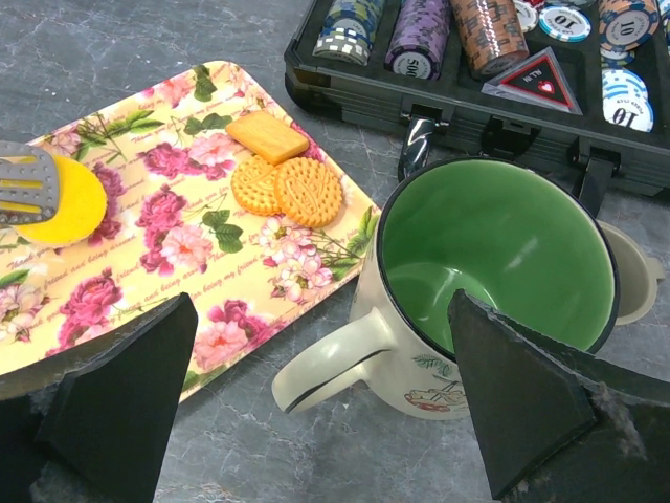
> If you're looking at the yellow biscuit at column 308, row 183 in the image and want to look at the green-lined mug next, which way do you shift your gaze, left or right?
Right
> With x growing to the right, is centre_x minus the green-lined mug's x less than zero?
Yes
